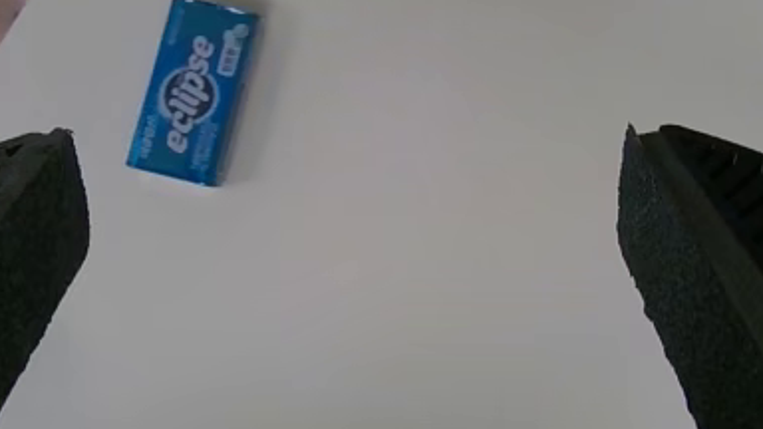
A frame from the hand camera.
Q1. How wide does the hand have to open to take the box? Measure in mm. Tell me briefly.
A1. Something like 39 mm.

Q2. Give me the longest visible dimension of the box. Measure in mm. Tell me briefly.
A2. Maybe 76 mm.

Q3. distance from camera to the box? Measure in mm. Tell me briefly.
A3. Estimated at 332 mm.

